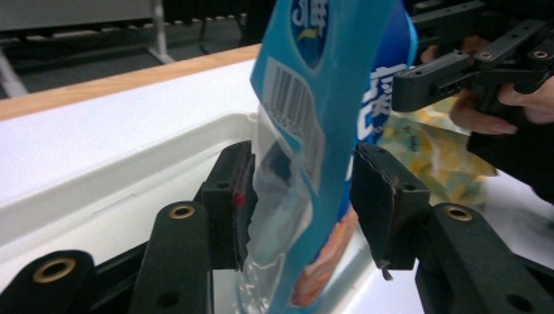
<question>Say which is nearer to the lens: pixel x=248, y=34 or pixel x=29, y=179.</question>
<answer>Pixel x=29, y=179.</answer>
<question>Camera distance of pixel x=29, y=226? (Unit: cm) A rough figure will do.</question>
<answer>21 centimeters.</answer>
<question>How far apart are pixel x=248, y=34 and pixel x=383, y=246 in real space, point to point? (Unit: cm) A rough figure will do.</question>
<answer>165 centimeters.</answer>
